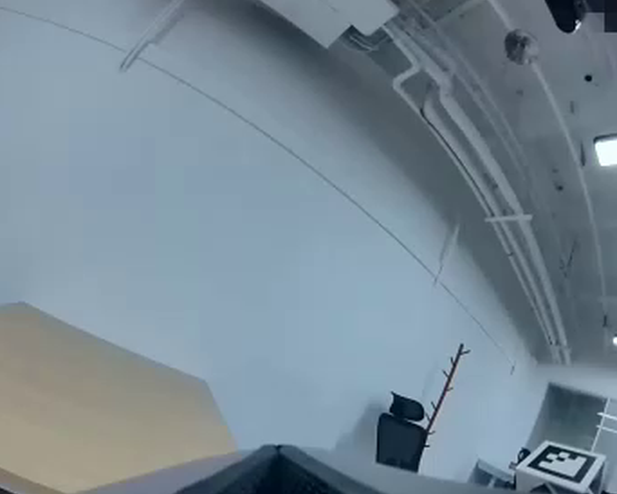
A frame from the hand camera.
> Please tell me the depth of the surface at x=121, y=164 as seen from the camera.
Options: 2.045 m | 1.107 m
1.107 m
> distance from camera to the surface at x=73, y=411?
Options: 0.400 m | 0.202 m
0.400 m
> Range to the surface at x=94, y=139?
Options: 0.308 m | 1.051 m | 1.940 m | 0.569 m
1.051 m
> In three-dimensional space, how far apart are the surface at x=415, y=292 and the surface at x=139, y=154?
Options: 0.585 m | 1.962 m | 1.072 m | 3.591 m
1.962 m
> depth check: the surface at x=139, y=154 beyond the surface at x=412, y=195?
Options: No | Yes
No
> I want to know how far the surface at x=136, y=96 is from the camera.
Options: 1.166 m | 0.712 m | 0.434 m
1.166 m
> How far away from the viewer does the surface at x=415, y=292 sit?
Options: 1.235 m | 0.765 m | 1.994 m
1.994 m
